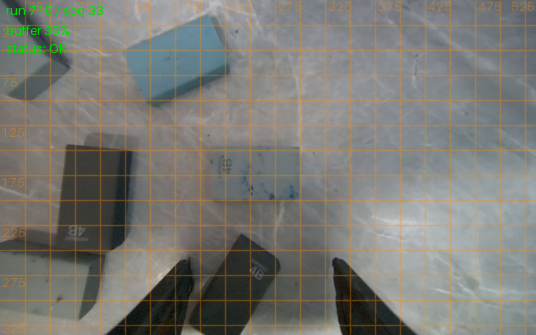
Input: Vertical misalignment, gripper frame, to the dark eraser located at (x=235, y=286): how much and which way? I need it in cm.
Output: down: 0.3
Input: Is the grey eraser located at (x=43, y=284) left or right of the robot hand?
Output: left
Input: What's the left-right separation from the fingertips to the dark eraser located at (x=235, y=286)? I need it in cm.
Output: left: 1.4
